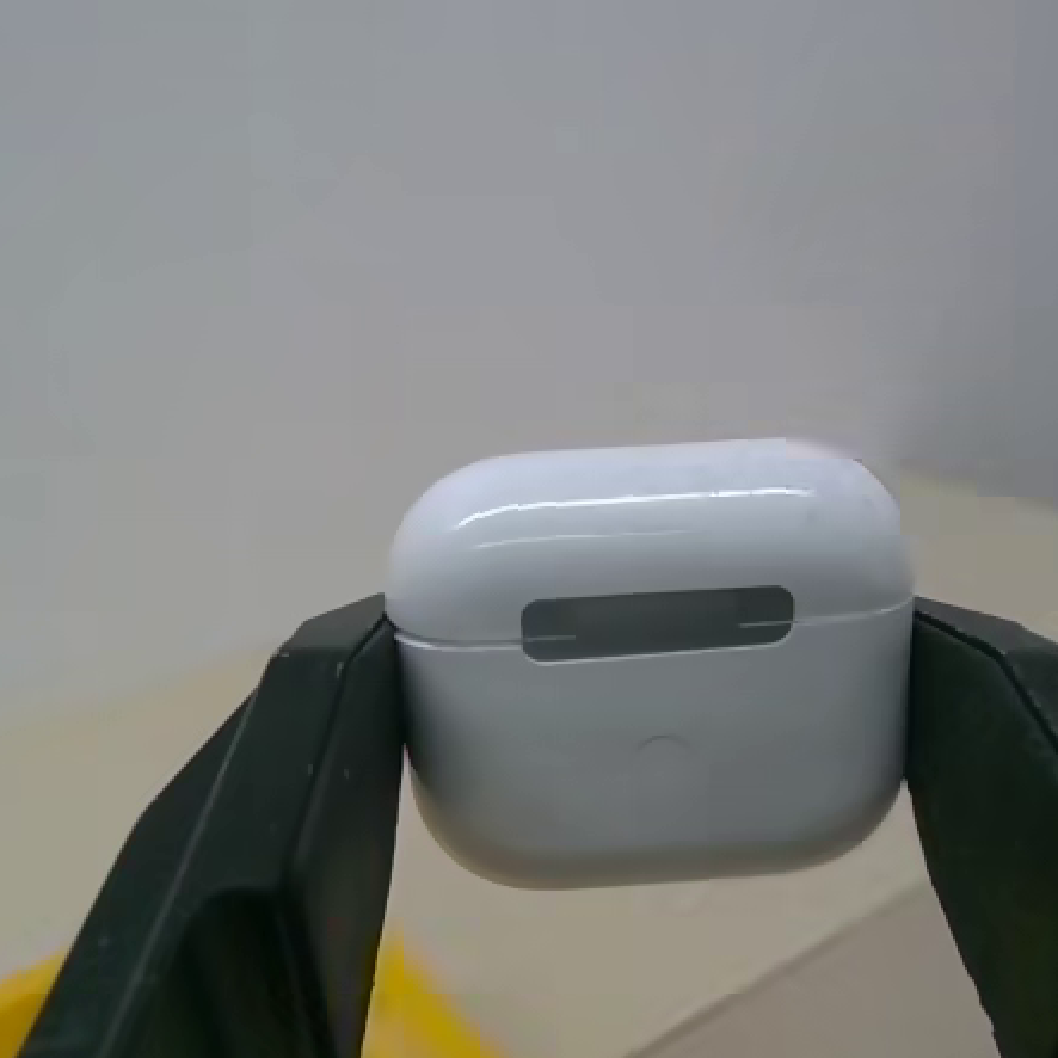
Query: How far is the smooth white rounded plastic case from me, looking through this camera, in inches?
Result: Estimated at 3.4 inches.
Query: Can I get the width of the smooth white rounded plastic case, in inches?
Result: 1.8 inches, roughly.
